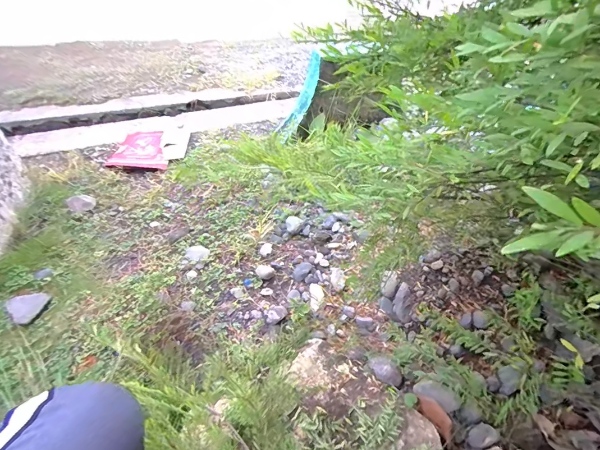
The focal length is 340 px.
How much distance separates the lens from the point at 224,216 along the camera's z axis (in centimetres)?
106.7

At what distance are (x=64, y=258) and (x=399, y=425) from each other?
2.827 feet

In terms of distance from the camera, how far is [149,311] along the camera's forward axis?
0.787 meters

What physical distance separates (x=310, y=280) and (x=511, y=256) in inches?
18.62

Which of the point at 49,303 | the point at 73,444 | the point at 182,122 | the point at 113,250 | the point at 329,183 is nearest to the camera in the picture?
the point at 73,444

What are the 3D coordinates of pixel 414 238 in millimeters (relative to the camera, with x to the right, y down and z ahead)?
(296, 34, 882)

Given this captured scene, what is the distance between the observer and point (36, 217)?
36.79 inches

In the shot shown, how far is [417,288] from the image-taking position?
0.773 metres

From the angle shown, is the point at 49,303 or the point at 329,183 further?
the point at 329,183

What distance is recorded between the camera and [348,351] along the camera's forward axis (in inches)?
28.89

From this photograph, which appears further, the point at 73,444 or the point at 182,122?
the point at 182,122

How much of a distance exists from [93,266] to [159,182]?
41.7cm

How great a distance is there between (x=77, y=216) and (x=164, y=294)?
0.417m

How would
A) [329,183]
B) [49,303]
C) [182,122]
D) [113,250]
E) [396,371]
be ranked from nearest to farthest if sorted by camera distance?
[396,371] < [49,303] < [113,250] < [329,183] < [182,122]

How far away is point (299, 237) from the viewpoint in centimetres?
101.4

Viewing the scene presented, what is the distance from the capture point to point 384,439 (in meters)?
0.585

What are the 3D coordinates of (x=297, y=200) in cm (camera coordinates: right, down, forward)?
(-0.7, -7.9, 111.0)

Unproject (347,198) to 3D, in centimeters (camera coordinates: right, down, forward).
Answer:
(15.0, -8.2, 107.1)

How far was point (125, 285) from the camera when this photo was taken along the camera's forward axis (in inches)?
32.75

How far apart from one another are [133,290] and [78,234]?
0.282 meters

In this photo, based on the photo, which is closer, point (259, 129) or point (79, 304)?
point (79, 304)

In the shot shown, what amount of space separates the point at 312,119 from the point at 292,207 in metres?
0.374

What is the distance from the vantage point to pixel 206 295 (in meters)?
0.836
